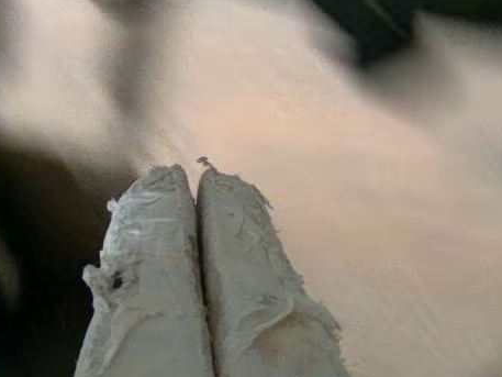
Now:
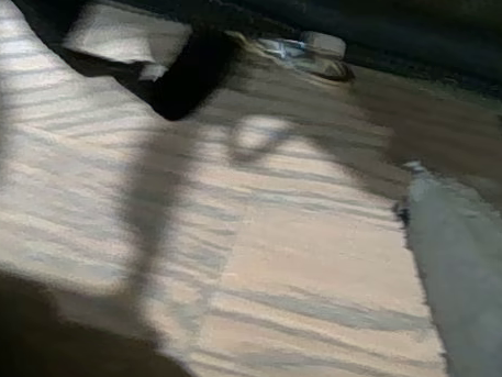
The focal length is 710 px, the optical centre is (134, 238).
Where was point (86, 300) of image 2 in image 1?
[85, 167]
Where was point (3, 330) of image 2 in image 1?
[26, 193]
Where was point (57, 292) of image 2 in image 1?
[63, 161]
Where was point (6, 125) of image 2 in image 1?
[10, 26]
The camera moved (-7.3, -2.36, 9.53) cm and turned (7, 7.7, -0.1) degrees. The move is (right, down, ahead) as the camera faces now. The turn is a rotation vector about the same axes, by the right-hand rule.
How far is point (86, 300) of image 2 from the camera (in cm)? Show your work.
In image 1: (85, 167)
Lens distortion: small
Without the rotation = (85, 167) rotated by (-7, -7.7, 0.1) degrees = (-12, 253)
Parallax in x = -12 − 86 = -98 px
Pixels from centre = -12 − 134 = -146 px
Depth = (focal length × move right − pixels from centre × move ahead) ÷ parallax = (710 × (-7.3) − (-146) × 9.53) ÷ (-98) = (-5183 − (-1391.38)) ÷ (-98) = -3791.62 ÷ (-98) = 38.7 cm
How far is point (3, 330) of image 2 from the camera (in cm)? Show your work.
In image 1: (26, 193)
Lens distortion: small
Without the rotation = (26, 193) rotated by (-7, -7.7, 0.1) degrees = (-74, 280)
Parallax in x = -74 − 3 = -77 px
Pixels from centre = -74 − 134 = -208 px
Depth = (focal length × move right − pixels from centre × move ahead) ÷ parallax = (710 × (-7.3) − (-208) × 9.53) ÷ (-77) = (-5183 − (-1982.24)) ÷ (-77) = -3200.76 ÷ (-77) = 41.6 cm
